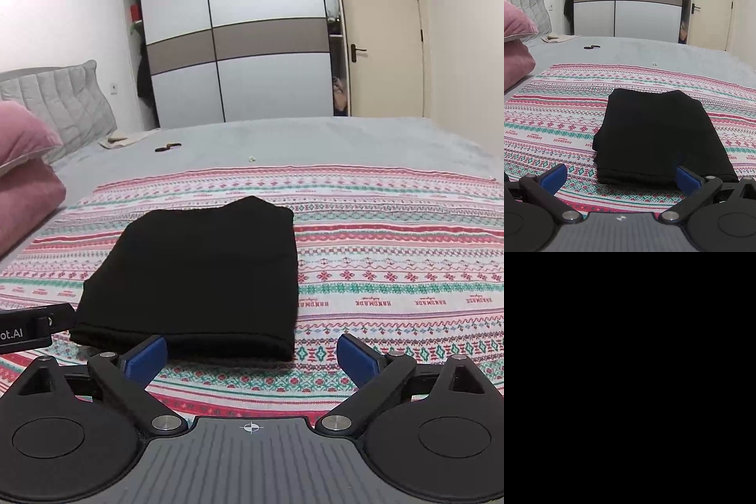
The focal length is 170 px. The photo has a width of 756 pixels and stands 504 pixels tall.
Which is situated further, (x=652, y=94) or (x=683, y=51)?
(x=683, y=51)

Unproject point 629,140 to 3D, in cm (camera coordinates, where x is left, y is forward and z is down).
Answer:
(0.2, 27.3, 2.3)

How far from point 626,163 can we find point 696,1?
2653mm

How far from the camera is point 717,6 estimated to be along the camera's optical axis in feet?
5.92

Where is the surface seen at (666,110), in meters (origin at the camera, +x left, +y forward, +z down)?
(-0.079, 0.360, -0.033)

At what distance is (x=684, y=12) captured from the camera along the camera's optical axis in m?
1.67

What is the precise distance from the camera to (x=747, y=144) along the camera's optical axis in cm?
31.7

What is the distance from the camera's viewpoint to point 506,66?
450 mm

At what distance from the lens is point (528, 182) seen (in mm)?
77

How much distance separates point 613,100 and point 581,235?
332 millimetres

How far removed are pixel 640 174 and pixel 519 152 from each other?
0.747 ft

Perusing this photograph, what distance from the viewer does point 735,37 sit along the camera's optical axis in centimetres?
197.8

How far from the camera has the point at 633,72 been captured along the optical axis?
23.95 inches

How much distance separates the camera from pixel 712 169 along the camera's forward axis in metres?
0.23

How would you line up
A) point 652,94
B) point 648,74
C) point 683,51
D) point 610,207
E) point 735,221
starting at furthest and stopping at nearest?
point 683,51, point 648,74, point 652,94, point 610,207, point 735,221

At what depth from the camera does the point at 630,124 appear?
12.03 inches

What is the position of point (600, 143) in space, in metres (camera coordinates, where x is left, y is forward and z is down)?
(0.048, 0.265, 0.028)

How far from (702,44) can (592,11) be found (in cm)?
167.7

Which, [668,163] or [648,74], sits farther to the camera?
[648,74]

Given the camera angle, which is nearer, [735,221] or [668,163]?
[735,221]

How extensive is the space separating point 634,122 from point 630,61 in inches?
19.73

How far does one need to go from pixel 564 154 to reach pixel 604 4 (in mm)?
2143

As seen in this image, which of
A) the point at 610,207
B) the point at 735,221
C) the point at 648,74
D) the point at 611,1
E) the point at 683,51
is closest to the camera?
the point at 735,221
